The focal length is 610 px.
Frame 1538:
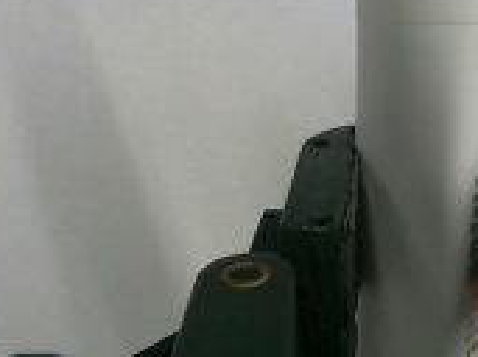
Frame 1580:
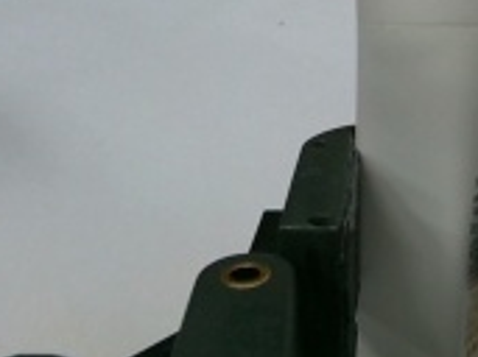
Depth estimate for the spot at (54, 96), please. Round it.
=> roughly 0.42 m
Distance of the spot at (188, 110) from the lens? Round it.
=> roughly 0.38 m
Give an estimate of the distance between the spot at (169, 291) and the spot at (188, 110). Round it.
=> roughly 0.13 m
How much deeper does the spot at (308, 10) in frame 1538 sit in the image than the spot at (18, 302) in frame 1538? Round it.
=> roughly 0.07 m
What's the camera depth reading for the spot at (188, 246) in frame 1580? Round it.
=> roughly 0.30 m
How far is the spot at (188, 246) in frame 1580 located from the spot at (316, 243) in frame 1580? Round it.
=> roughly 0.23 m
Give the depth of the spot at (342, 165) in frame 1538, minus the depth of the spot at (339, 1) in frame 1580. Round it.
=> -0.37 m
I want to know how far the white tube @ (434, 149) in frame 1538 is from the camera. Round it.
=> roughly 0.08 m
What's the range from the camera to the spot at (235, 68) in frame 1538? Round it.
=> roughly 0.21 m
